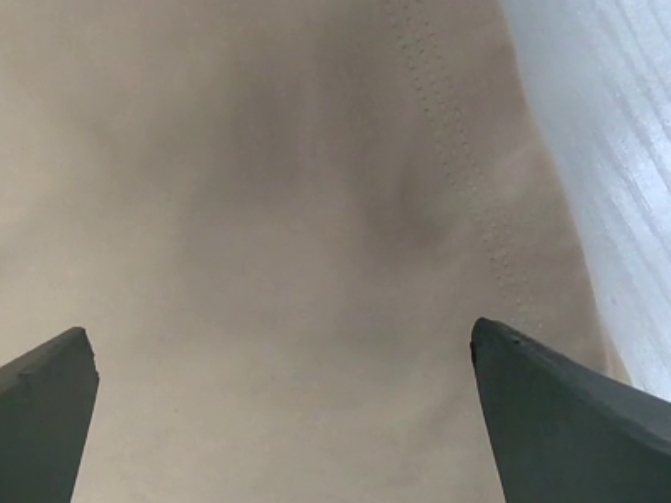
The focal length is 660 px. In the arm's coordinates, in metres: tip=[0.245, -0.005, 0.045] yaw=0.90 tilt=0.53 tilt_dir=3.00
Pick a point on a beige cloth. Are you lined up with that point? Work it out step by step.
Beige cloth: at (182, 103)
Where the gripper would land: (328, 266)
Error right in the picture ≈ -0.041 m
Error up in the picture ≈ 0.043 m
Picture right, in the arm's axes = (cos(yaw), sin(yaw)) = (cos(0.90), sin(0.90)) = (0.622, 0.783)
Picture up, in the arm's axes = (-sin(yaw), cos(yaw)) = (-0.783, 0.622)
Move = error right * picture right + error up * picture up = -0.041 * (0.622, 0.783) + 0.043 * (-0.783, 0.622) = (-0.059, -0.005) m
Goal = tip + move = (0.245, -0.005) + (-0.059, -0.005) = (0.186, -0.010) m
Distance to move = sqrt((-0.059)^2 + (-0.005)^2) = 0.059 m
Lined up (within 0.02 m)? 0.059 >= 0.02, so no
